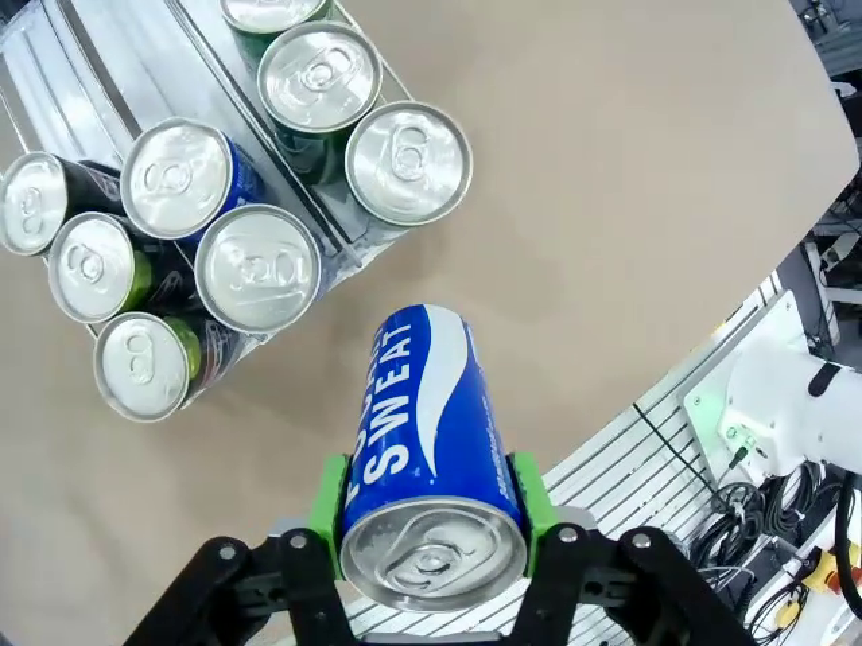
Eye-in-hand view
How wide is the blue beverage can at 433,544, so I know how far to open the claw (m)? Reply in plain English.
The physical width of the blue beverage can at 433,544 comes out to 0.043m.
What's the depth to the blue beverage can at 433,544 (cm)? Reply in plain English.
The blue beverage can at 433,544 lies at roughly 11.4cm from the camera.
